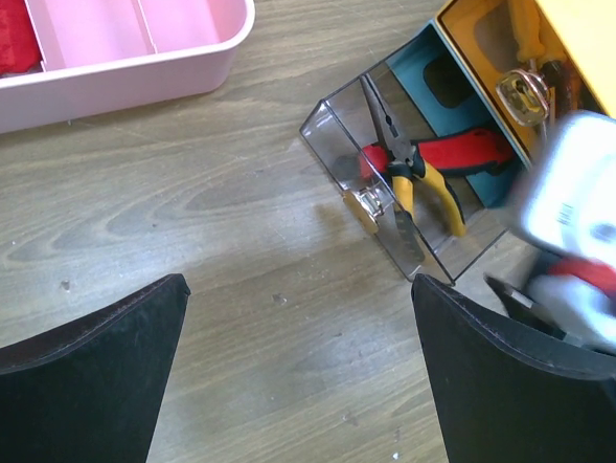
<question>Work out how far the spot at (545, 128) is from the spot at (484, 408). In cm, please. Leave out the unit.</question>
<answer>26.1</answer>
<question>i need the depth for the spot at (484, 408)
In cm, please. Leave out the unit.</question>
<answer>8.7</answer>
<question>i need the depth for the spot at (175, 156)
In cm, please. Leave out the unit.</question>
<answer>31.1</answer>
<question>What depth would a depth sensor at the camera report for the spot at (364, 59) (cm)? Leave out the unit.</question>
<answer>36.2</answer>
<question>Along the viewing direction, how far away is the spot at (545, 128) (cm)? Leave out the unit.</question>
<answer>28.5</answer>
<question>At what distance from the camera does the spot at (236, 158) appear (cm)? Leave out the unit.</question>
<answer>32.4</answer>
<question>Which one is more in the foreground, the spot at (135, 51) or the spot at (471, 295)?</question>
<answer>spot at (135, 51)</answer>
